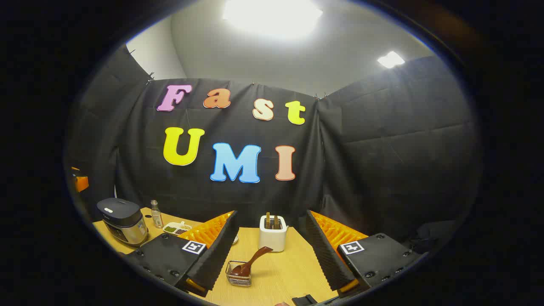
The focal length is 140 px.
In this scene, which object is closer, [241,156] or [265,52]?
[241,156]

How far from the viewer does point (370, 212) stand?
631 mm

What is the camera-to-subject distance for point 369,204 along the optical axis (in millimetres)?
653

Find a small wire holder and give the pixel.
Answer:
(238,274)

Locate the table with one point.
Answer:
[289, 272]

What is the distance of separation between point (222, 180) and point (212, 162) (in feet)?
0.572

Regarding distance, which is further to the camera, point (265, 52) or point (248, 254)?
point (265, 52)

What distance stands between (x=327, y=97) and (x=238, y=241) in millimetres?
1542

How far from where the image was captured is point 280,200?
1051 mm

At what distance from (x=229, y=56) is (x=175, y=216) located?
2.646 meters

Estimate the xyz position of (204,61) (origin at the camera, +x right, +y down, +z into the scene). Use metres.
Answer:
(-1.262, -1.943, 1.696)

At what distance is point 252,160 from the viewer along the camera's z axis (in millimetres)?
1040

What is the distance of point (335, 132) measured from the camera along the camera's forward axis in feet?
3.436

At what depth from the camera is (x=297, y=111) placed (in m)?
1.259

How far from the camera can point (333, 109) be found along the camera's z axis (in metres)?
1.102

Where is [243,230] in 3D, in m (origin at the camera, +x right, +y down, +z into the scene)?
(-0.194, 0.555, 0.760)

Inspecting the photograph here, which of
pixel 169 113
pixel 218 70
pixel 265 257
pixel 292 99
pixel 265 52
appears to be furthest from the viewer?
pixel 218 70

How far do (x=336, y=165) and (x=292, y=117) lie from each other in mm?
623

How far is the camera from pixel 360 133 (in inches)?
32.07

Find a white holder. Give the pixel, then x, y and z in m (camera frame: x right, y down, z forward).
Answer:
(273, 236), at (-0.002, 0.407, 0.504)

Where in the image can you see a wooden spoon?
(262, 251)
